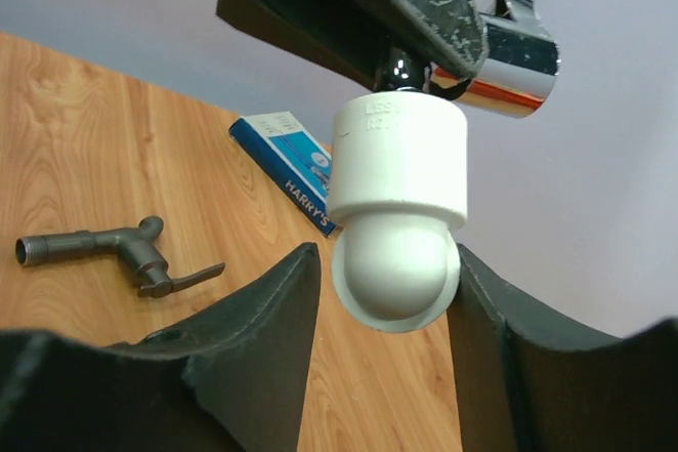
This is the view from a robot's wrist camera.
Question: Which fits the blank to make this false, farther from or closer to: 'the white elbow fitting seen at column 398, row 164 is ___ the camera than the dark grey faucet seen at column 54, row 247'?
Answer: farther from

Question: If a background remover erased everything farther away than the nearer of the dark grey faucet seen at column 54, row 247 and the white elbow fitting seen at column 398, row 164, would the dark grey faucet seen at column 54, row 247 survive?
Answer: no

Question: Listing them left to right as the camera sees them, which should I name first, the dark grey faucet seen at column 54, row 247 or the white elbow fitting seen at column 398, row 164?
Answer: the dark grey faucet

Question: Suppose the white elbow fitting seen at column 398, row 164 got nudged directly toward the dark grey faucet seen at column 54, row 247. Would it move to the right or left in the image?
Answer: left

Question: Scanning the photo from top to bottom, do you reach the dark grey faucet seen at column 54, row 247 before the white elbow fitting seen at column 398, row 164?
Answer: no

